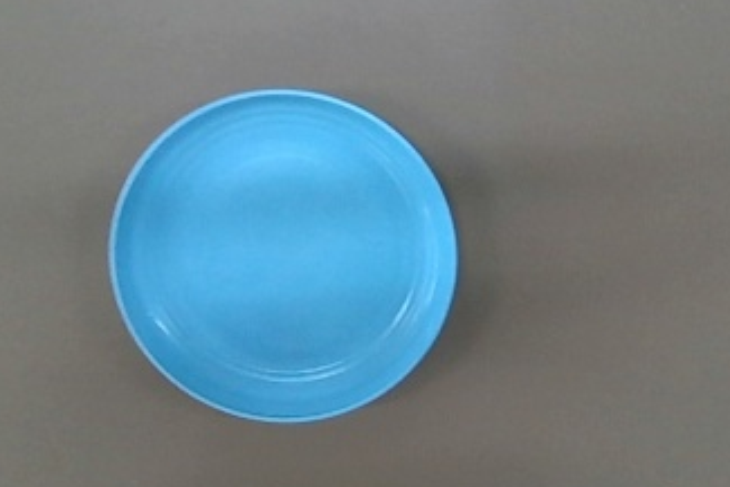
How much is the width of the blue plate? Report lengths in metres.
Best guess: 0.195 m.
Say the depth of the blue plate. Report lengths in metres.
0.509 m.
